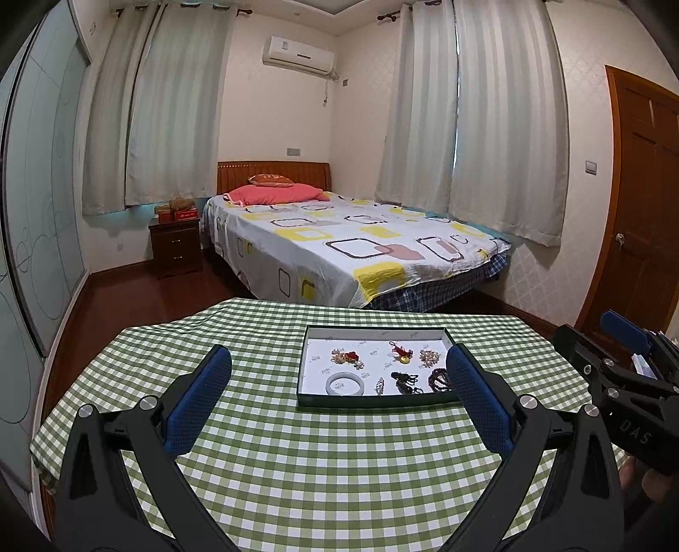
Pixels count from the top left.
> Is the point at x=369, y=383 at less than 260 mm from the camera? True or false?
false
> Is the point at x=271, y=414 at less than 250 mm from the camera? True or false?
false
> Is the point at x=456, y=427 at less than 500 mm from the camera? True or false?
true
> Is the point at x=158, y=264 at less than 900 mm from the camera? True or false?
false
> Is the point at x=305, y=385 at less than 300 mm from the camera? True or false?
false
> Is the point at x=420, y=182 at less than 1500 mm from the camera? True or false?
false
